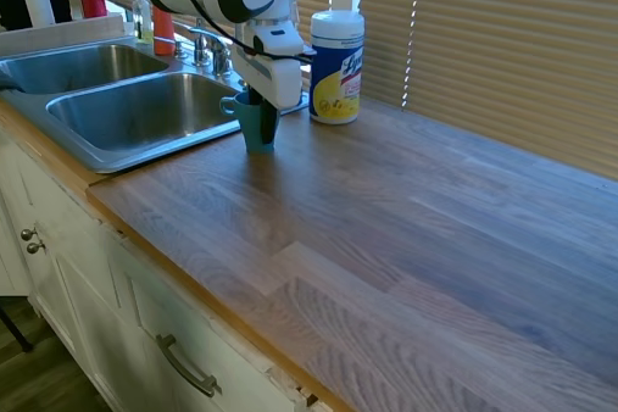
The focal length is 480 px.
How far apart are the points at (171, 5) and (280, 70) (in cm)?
17.4
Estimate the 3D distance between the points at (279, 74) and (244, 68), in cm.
13.9
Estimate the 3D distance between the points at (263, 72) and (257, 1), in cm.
13.4
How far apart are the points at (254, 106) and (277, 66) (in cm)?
15.2
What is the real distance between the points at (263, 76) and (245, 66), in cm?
7.6
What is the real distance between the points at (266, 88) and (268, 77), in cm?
2.0
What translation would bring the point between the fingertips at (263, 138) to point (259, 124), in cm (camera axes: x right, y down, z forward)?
-0.9, -2.4, 0.1
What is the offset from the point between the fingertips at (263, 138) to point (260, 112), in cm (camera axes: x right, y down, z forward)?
-0.6, -4.4, -1.1
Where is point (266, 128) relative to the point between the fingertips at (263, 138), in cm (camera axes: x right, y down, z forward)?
0.8, -1.1, -4.8
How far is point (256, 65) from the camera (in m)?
0.773
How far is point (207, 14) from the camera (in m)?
0.638
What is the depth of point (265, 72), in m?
0.749
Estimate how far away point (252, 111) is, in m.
0.851
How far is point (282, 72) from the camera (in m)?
0.702
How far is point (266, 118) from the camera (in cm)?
80.2
